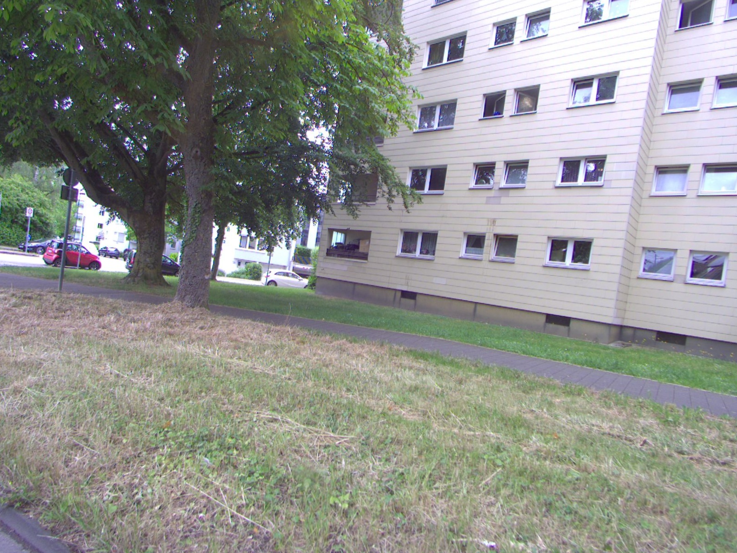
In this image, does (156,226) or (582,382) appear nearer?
(582,382)

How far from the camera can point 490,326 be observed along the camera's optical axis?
51.6ft

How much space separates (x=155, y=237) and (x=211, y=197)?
8.74 metres

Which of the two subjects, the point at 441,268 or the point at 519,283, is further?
the point at 441,268

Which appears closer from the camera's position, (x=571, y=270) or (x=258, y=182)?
(x=571, y=270)

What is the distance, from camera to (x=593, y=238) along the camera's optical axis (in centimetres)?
1527

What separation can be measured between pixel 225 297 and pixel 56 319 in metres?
8.63

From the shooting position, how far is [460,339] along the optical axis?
11263mm

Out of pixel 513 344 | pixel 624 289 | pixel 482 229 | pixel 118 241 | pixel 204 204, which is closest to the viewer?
pixel 204 204

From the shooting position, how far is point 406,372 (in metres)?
6.00

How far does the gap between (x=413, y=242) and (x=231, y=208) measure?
802 centimetres

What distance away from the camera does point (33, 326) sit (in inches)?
230

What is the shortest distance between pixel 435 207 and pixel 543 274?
5.21m

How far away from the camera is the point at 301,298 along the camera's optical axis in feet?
63.0

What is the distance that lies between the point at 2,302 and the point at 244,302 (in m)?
7.25

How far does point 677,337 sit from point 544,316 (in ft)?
12.9

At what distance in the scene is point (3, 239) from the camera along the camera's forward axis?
3728cm

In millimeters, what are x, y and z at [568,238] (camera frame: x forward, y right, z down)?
(15841, 6744, -1229)

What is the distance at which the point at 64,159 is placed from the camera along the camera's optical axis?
1451 cm

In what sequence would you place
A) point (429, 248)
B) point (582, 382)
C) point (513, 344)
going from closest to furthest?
point (582, 382), point (513, 344), point (429, 248)

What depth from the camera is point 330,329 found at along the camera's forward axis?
10.5 metres

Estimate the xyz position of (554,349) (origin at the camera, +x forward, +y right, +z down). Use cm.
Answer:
(1157, 461, 174)

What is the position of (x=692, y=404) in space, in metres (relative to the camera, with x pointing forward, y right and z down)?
(6.96, 4.78, 1.82)
